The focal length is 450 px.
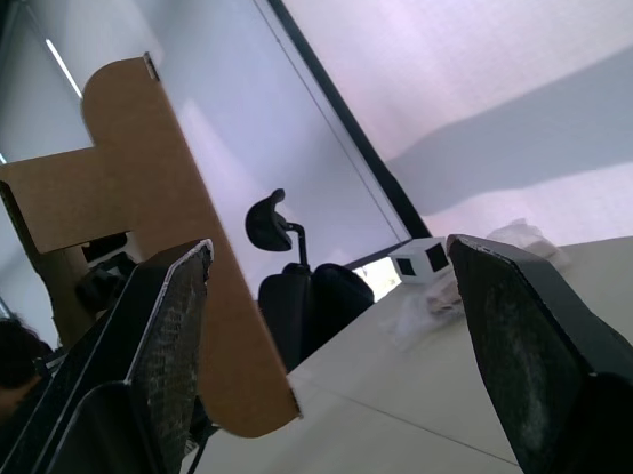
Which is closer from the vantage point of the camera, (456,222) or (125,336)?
(125,336)

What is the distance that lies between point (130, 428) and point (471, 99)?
913mm

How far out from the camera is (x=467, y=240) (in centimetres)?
10.2

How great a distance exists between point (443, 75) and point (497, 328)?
886 mm

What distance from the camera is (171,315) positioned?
0.243 feet

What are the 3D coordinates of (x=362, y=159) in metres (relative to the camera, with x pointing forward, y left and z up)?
(1.077, -0.111, 0.186)

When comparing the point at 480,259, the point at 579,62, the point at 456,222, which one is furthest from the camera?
the point at 456,222

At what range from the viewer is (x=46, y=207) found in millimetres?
162

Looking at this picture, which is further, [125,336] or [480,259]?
[480,259]

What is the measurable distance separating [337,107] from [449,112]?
27.3cm

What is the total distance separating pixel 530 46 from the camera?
74.6 cm

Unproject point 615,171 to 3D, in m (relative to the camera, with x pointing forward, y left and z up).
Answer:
(0.764, -0.507, 0.111)

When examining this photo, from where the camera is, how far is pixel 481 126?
2.875 feet

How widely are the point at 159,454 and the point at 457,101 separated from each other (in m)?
0.918

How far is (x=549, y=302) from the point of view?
0.225 feet

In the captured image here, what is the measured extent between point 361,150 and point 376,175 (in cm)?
7.0

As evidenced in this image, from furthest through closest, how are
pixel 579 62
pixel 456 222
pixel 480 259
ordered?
pixel 456 222 > pixel 579 62 > pixel 480 259

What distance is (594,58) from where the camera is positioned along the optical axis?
0.690m

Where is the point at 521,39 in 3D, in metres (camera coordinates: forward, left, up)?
(0.750, -0.346, 0.334)

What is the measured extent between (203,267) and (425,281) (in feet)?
2.473

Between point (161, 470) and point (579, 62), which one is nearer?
point (161, 470)

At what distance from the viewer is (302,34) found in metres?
1.034

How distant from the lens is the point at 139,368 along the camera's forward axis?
0.201 ft
